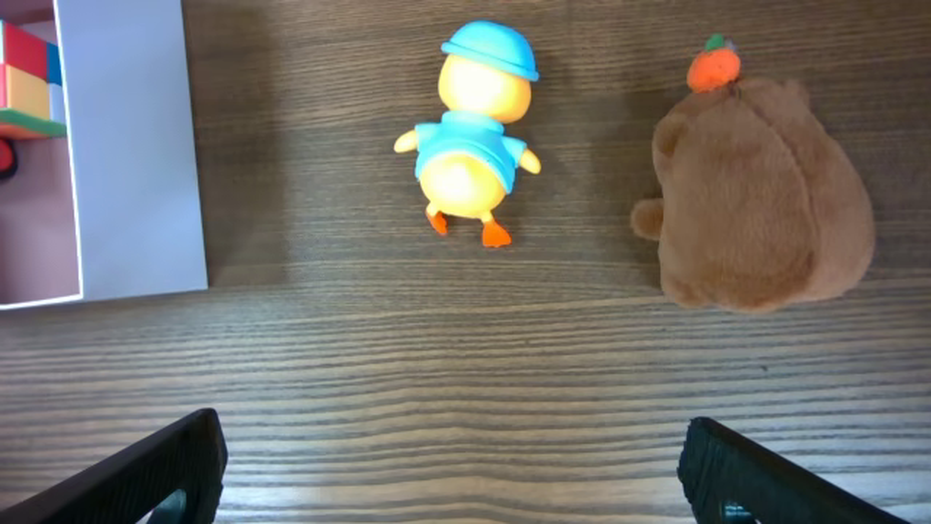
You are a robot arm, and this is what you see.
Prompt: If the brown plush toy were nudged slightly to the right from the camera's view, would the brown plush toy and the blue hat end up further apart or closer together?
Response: further apart

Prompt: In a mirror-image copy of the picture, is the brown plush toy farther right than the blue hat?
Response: no

